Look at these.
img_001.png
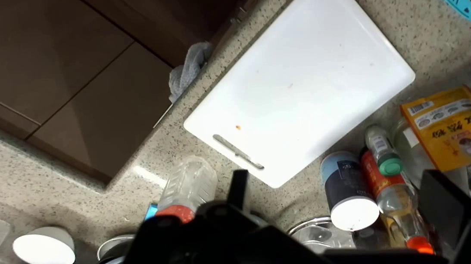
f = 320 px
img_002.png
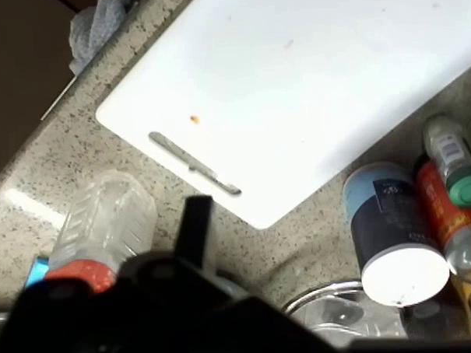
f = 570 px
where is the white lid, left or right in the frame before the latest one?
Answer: Right.
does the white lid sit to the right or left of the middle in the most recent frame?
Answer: Right.
